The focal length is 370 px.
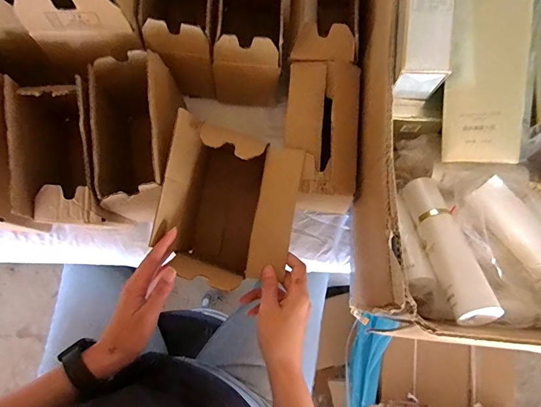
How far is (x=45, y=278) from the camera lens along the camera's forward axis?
44.70 inches

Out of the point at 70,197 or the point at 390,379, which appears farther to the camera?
the point at 390,379

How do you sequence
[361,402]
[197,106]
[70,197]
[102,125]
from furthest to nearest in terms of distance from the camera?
1. [361,402]
2. [197,106]
3. [102,125]
4. [70,197]

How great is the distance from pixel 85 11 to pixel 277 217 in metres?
0.33

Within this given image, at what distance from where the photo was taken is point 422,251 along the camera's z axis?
1.362ft

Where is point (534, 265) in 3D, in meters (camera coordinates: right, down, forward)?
(0.273, 0.065, 0.397)

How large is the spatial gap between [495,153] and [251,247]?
28.4 centimetres

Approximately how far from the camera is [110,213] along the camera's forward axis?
47.2cm

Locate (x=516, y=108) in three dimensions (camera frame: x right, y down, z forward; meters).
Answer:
(0.240, -0.092, 0.378)

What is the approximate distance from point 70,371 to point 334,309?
0.76 m

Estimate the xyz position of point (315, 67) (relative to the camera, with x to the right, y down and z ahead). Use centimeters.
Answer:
(5.9, -18.2, 51.1)

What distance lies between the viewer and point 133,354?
1.321 feet

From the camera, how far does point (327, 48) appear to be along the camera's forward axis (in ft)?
1.68

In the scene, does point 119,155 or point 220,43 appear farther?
point 119,155

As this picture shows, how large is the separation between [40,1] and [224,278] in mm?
366

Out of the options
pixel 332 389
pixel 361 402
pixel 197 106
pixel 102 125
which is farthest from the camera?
pixel 332 389

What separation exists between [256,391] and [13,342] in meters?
0.94

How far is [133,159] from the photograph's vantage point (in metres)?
0.63

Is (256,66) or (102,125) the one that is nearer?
(256,66)

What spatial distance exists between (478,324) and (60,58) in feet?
1.97

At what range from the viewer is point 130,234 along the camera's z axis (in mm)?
575

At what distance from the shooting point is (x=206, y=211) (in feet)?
1.92

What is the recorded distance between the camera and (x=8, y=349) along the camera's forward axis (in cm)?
110.7
